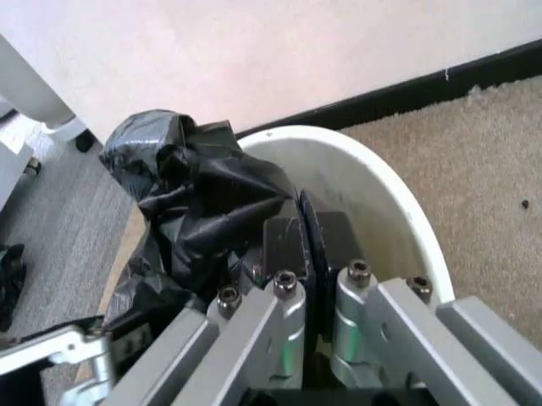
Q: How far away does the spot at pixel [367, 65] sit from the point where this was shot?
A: That's 49 centimetres.
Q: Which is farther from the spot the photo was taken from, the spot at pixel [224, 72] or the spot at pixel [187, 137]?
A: That's the spot at pixel [224, 72].
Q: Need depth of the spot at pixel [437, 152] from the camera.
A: 48 centimetres from the camera.
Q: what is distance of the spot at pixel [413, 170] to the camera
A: Depth: 49 centimetres.
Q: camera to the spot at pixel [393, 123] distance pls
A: Maybe 54 centimetres.
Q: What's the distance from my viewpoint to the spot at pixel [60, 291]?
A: Looks like 73 centimetres.
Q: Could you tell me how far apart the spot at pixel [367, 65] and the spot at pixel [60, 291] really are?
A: approx 86 centimetres
